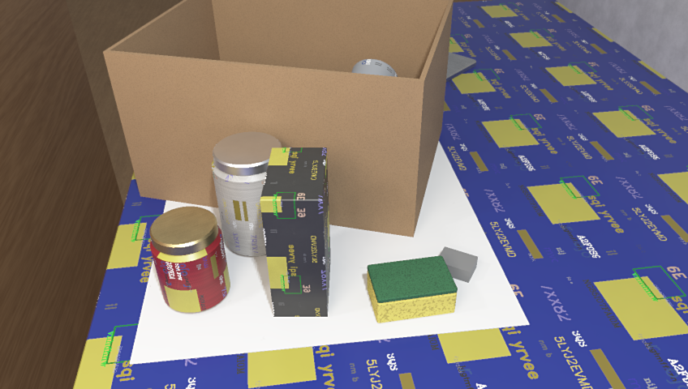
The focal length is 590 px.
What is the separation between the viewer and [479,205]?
0.83m

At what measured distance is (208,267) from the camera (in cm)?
64.0

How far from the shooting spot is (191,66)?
0.72 metres

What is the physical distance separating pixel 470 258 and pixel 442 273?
66 millimetres

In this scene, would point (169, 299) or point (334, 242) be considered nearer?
point (169, 299)

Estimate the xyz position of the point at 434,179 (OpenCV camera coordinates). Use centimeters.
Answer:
(13.5, -2.2, 88.8)

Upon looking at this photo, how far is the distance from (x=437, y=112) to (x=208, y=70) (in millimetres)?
348

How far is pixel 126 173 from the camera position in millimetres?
2156

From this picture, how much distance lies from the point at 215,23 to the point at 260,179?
43.9cm

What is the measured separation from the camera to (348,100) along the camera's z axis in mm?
688

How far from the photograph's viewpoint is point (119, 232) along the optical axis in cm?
79.7

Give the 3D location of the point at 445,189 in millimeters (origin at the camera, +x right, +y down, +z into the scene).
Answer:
(149, -8, 867)

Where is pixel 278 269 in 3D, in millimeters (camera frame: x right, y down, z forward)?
(-69, 79, 624)

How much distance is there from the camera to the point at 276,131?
2.423ft

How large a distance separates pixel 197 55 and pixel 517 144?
53.9cm

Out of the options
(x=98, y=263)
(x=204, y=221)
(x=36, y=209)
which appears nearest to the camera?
(x=204, y=221)

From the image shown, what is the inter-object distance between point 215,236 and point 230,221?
0.08m

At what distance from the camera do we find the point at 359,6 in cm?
92.5

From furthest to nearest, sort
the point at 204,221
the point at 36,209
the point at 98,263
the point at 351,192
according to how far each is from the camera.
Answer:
the point at 98,263, the point at 36,209, the point at 351,192, the point at 204,221

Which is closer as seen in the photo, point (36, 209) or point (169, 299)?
point (169, 299)

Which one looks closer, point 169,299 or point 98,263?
point 169,299

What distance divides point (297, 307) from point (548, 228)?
0.36 meters

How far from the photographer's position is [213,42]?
3.312 feet
